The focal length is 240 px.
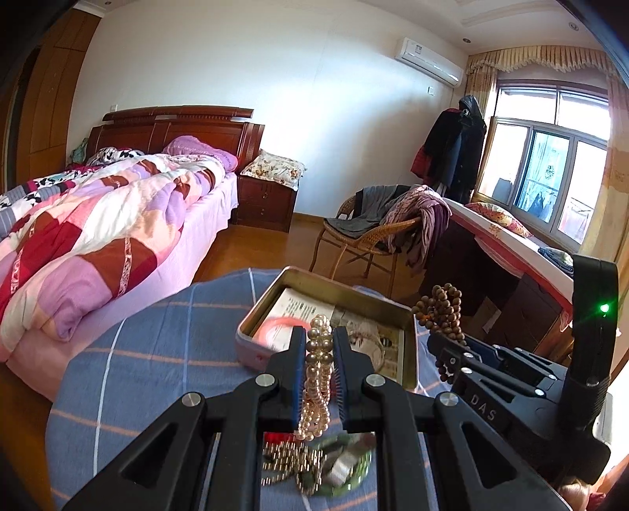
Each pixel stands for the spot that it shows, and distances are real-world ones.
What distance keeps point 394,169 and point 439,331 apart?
8.386ft

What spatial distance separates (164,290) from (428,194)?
1.208m

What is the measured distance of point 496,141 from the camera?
1837mm

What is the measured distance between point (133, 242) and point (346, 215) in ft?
4.192

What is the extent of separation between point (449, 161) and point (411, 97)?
0.940m

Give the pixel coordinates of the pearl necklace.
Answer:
[316,377]

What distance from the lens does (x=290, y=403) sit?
7.0cm

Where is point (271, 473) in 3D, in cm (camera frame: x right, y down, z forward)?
(-3.8, 16.8, 14.6)

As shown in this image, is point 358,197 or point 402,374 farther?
point 358,197

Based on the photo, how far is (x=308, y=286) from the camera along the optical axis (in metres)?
0.353

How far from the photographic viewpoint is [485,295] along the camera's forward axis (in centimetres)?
151.5

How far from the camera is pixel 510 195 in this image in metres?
1.656

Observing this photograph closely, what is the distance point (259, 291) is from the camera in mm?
350

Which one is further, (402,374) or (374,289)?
(374,289)

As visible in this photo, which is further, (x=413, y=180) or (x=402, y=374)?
(x=413, y=180)

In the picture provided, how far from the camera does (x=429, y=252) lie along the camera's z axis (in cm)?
113.1

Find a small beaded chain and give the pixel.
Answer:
(287,460)

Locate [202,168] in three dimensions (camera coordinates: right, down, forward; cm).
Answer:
(-70.2, -62.8, 126.4)

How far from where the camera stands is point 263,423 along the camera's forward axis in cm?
6.3
